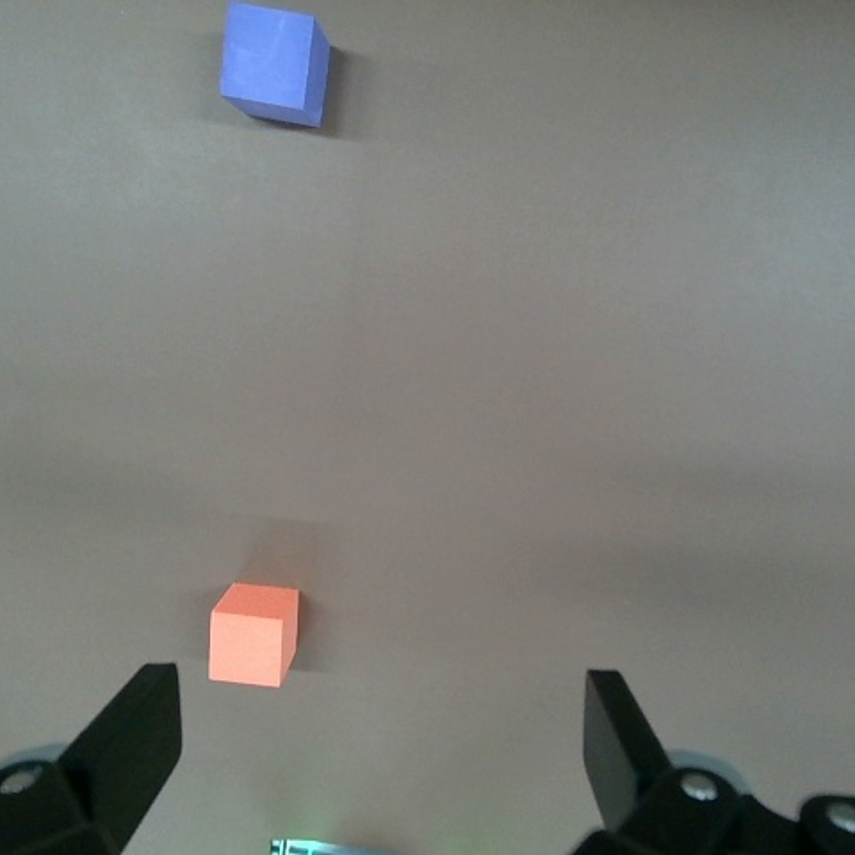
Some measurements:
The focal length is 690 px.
<question>The orange block seen at x=253, y=633 — how far ahead of the fingertips along the approach axis? A rough figure will do. Reply in plain English.</question>
<answer>For the fingertips to be even with the orange block seen at x=253, y=633, the arm must advance 389 millimeters.</answer>
<question>What side-to-side motion aligns the claw with the orange block seen at x=253, y=633? A rough figure will do. Reply in plain English.</question>
<answer>The TCP must translate sideways to align with the orange block seen at x=253, y=633, by 134 millimeters left.</answer>
